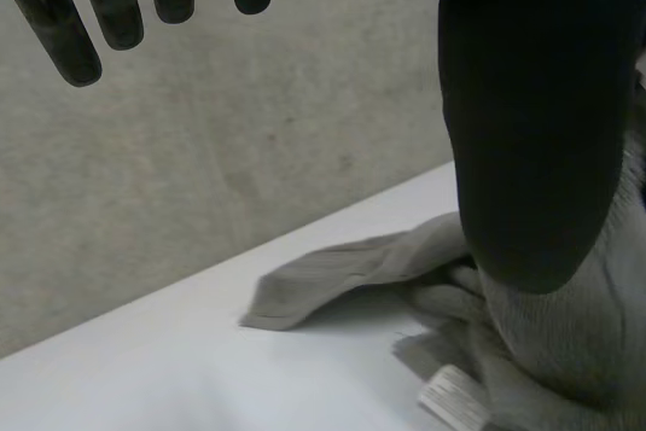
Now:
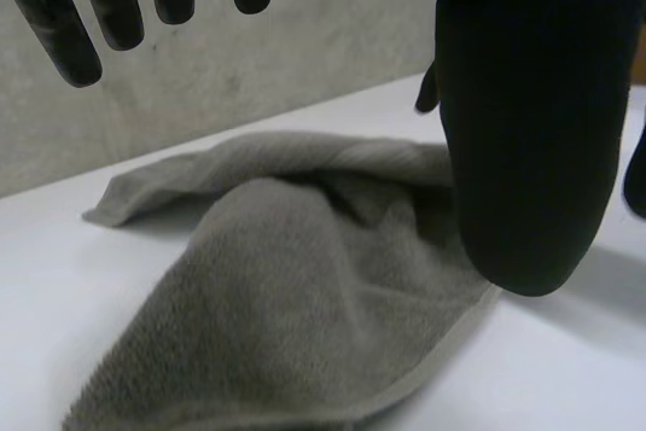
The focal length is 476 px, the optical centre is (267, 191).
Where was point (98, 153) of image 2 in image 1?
[225, 245]
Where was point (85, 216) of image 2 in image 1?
[241, 321]
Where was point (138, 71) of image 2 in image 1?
[258, 162]
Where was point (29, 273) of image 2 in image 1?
[207, 388]
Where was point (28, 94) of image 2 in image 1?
[161, 196]
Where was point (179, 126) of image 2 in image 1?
[298, 209]
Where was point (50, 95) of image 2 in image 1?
[180, 195]
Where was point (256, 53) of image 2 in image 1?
[365, 130]
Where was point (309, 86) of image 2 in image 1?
[418, 155]
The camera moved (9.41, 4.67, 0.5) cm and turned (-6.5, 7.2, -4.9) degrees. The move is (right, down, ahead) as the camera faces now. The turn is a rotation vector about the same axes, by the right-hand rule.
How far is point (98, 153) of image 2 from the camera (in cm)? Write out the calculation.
In image 1: (225, 245)
Lens distortion: small
With the camera's turn undone = (225, 245) rotated by (6.5, -7.2, 4.9) degrees = (162, 185)
Shift in x = 162 - 98 = 64 px
Pixels from centre = 162 - 267 = -105 px
Depth = (focal length * move right - pixels from centre * move ahead) / shift = (476 * 9.41 - (-105) * 0.5) / 64 = (4479.16 - (-52.5)) / 64 = 4531.66 / 64 = 70.8 cm
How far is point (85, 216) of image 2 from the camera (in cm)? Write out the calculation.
In image 1: (241, 321)
Lens distortion: small
With the camera's turn undone = (241, 321) rotated by (6.5, -7.2, 4.9) degrees = (173, 261)
Shift in x = 173 - 85 = 88 px
Pixels from centre = 173 - 267 = -94 px
Depth = (focal length * move right - pixels from centre * move ahead) / shift = (476 * 9.41 - (-94) * 0.5) / 88 = (4479.16 - (-47)) / 88 = 4526.16 / 88 = 51.4 cm
